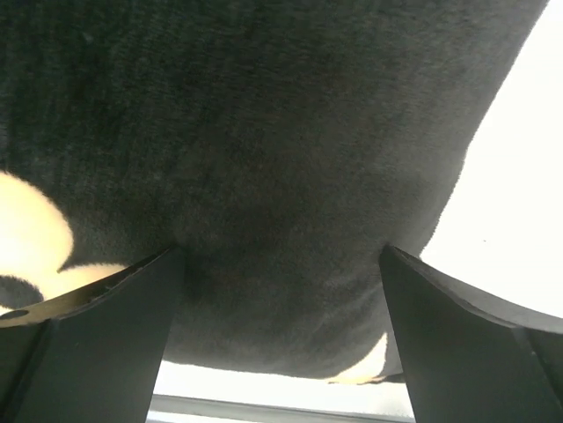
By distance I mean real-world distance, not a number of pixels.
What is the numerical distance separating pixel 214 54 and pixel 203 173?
0.044m

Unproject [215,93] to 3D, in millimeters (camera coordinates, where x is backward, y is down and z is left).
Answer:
(-123, -44, 24)

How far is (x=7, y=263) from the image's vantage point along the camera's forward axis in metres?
0.153

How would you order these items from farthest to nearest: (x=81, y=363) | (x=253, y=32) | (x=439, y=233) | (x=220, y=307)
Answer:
1. (x=439, y=233)
2. (x=220, y=307)
3. (x=253, y=32)
4. (x=81, y=363)

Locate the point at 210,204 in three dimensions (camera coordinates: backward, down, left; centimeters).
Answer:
(-14.3, -0.5, 3.0)

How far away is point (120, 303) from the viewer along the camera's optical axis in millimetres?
98

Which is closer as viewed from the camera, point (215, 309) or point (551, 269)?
point (215, 309)

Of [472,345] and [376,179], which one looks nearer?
[472,345]

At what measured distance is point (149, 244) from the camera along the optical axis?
151mm

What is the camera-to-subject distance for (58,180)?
135 mm

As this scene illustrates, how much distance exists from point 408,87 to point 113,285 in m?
0.122

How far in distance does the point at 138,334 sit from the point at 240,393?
0.796ft

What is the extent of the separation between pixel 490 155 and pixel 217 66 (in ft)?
0.848

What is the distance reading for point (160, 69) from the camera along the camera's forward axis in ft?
0.387

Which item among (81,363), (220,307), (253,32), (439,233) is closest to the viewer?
(81,363)

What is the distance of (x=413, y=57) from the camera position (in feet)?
0.402

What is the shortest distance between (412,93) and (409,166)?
31 millimetres

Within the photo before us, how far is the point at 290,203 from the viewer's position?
14.6 centimetres

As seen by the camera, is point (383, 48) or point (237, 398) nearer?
point (383, 48)

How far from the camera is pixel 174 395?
1.041 ft

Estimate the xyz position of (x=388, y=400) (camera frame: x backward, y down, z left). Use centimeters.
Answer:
(-32.3, 17.5, -10.1)

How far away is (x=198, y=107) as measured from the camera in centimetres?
12.4

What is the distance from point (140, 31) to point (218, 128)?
40 millimetres
